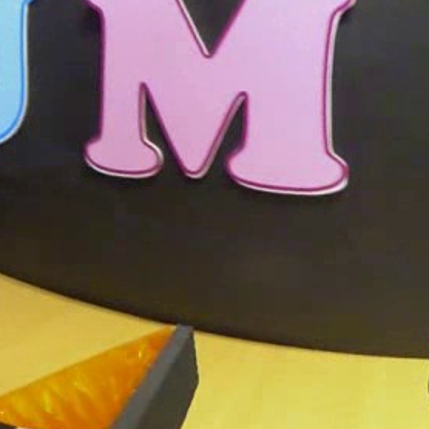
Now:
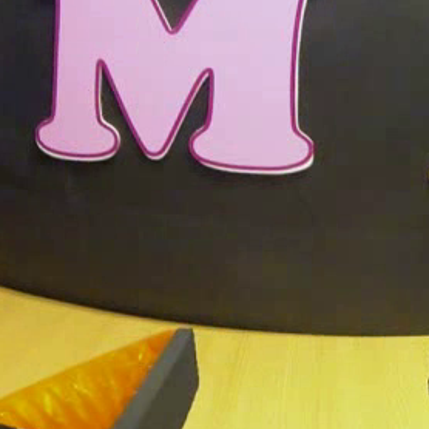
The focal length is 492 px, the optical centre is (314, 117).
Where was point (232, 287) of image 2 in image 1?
[271, 304]
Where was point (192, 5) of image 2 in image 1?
[226, 30]
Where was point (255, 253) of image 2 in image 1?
[292, 271]
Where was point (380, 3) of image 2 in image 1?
[412, 24]
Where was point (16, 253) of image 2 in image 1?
[67, 262]
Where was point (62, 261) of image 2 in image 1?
[110, 271]
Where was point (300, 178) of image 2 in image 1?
[334, 199]
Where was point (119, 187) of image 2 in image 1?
[163, 204]
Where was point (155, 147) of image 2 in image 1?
[194, 166]
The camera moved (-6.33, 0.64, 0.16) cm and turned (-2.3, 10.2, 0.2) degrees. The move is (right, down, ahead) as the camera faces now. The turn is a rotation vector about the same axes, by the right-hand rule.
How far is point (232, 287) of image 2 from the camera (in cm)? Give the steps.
In image 1: (271, 304)
Lens distortion: too large to triangulate
Depth by eye ≈ 63.2 cm
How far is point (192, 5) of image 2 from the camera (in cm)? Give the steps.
In image 1: (226, 30)
Lens distortion: too large to triangulate
Depth by eye ≈ 53.8 cm
